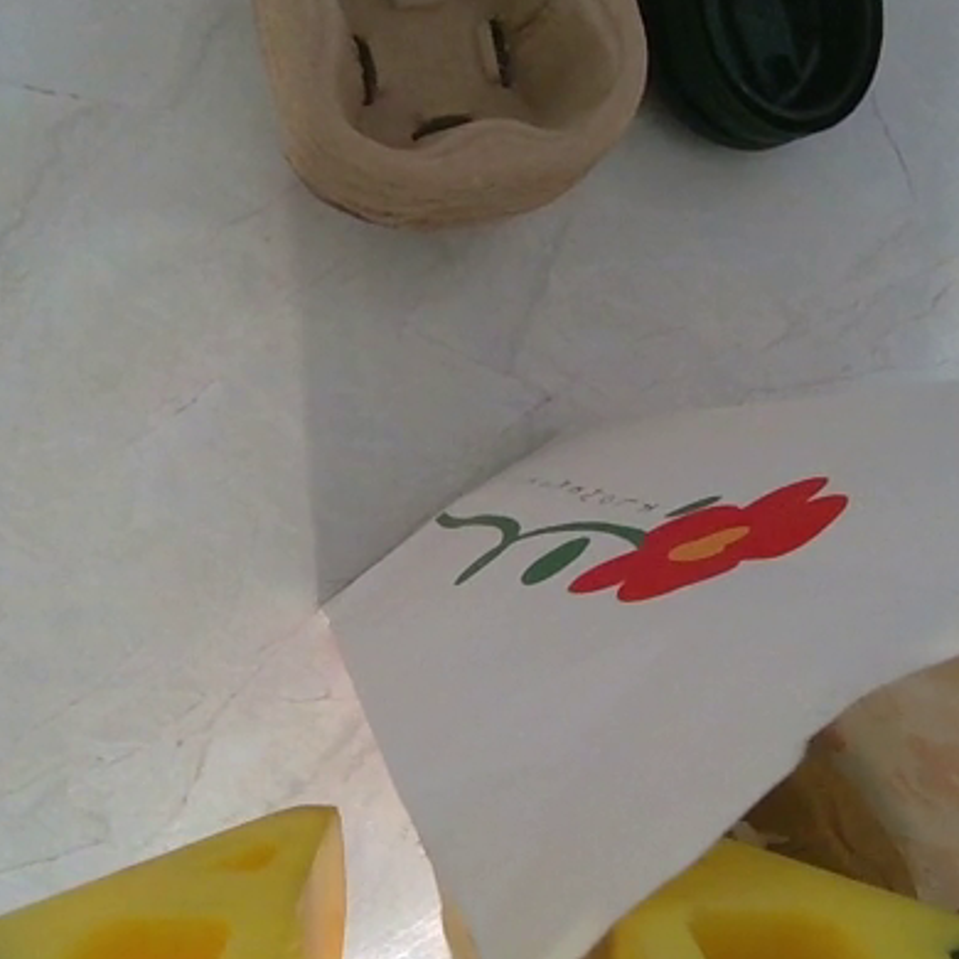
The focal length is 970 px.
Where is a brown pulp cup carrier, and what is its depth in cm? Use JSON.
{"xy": [453, 50], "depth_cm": 30.6}
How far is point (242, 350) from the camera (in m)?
0.328
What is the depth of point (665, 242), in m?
0.367
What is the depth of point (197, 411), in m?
0.323
